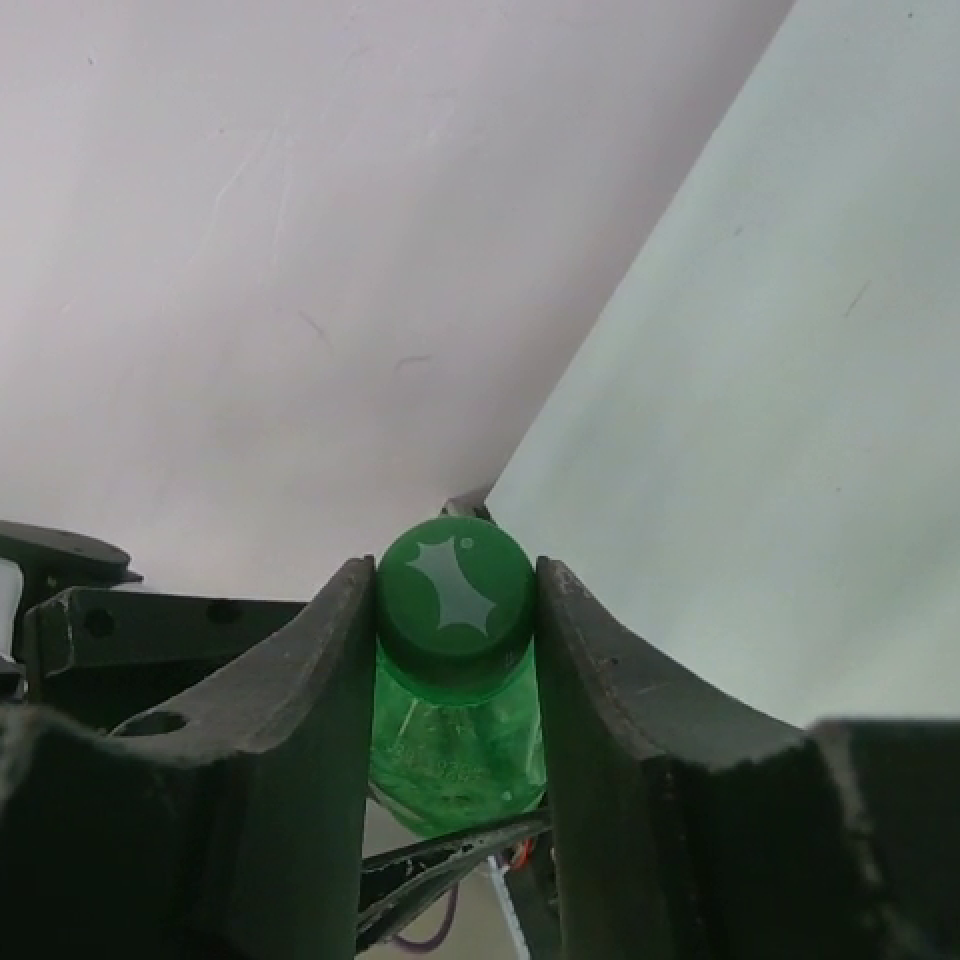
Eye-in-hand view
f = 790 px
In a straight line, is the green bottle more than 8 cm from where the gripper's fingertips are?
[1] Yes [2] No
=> [2]
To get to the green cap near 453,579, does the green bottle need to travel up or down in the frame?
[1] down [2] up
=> [2]
